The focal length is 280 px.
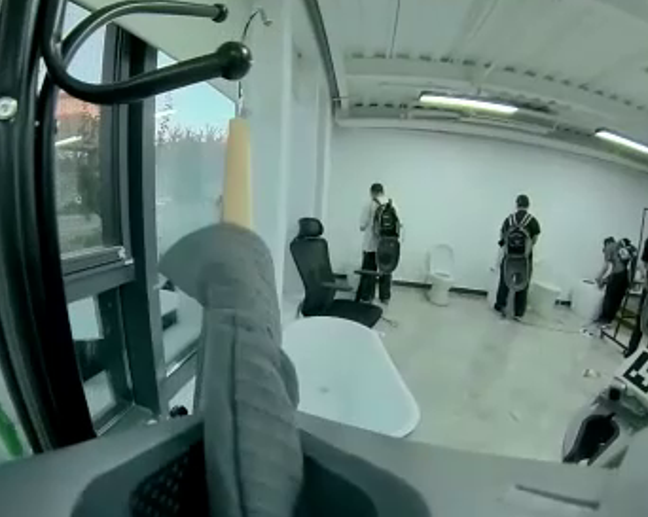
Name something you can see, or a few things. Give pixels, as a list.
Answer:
- robe (239, 345)
- hanger (235, 171)

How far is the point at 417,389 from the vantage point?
2089mm

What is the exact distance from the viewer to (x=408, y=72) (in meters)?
2.78

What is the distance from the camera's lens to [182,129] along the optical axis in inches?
39.45

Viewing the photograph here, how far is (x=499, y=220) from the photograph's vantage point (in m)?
4.14

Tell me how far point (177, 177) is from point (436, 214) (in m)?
3.94

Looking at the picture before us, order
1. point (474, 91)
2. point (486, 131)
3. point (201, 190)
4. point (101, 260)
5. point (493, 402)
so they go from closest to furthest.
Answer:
point (101, 260), point (201, 190), point (493, 402), point (474, 91), point (486, 131)

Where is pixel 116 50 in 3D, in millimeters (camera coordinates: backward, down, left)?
(-581, -625, 553)

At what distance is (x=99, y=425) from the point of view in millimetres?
714

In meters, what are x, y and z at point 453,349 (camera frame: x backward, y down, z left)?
(-2.752, 0.868, -1.301)

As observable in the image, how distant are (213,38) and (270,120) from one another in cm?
50.9

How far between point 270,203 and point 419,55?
8.252 ft

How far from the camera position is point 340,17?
78.98 inches

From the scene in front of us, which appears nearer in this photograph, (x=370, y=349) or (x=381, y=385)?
(x=381, y=385)

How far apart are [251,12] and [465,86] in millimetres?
2454

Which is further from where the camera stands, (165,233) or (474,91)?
(474,91)

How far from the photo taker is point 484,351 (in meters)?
2.77

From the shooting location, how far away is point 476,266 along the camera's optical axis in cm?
432.1
